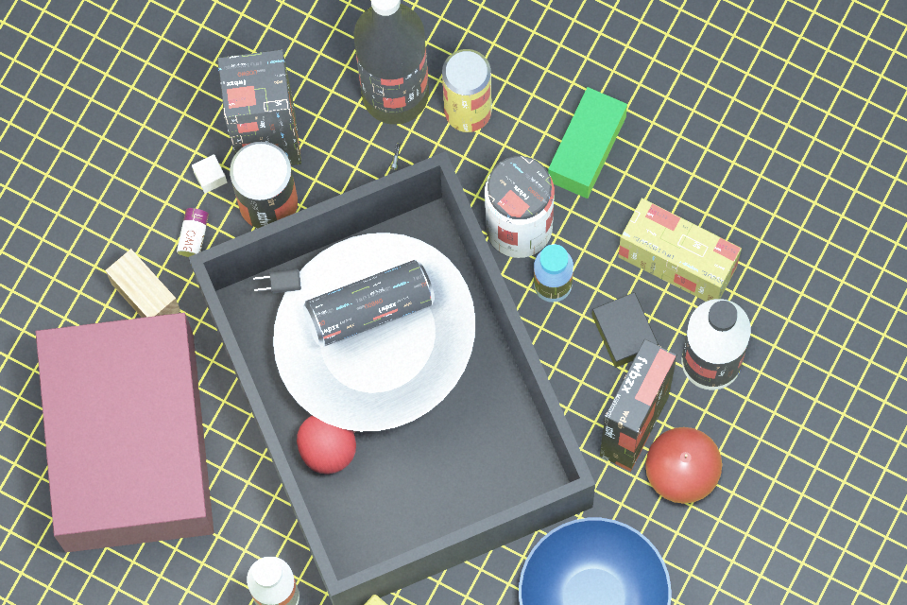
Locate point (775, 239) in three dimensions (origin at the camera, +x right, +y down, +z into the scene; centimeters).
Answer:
(35.7, -7.0, 349.2)

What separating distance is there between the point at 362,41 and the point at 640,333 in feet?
1.450

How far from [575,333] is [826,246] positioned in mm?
295

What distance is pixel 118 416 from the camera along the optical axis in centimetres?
335.4

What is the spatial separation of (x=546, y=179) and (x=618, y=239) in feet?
0.573

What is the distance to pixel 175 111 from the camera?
3.544 metres

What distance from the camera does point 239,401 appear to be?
11.331ft

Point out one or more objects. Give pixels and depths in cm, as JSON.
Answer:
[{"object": "battery", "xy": [192, 232], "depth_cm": 347.9}, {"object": "box", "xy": [637, 405], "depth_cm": 325.1}]

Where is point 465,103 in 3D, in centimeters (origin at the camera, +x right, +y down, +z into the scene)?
(1.3, -21.7, 343.2)

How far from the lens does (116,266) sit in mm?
3441

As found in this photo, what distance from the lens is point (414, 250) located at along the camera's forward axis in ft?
11.225

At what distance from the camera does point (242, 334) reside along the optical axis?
11.387 feet

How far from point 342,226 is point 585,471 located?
1.306 feet

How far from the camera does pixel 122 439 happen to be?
3348 mm

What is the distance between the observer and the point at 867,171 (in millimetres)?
3511
